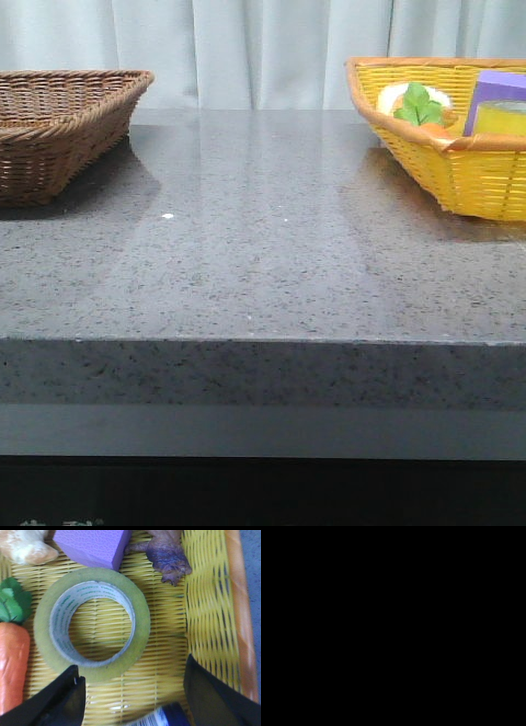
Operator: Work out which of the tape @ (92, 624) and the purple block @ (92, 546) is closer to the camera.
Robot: purple block
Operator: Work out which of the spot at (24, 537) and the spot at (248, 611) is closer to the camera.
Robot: spot at (248, 611)
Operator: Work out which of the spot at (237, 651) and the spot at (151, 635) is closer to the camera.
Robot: spot at (237, 651)
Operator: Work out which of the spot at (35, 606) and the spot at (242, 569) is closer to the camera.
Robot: spot at (242, 569)
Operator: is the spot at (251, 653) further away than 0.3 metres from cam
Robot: no
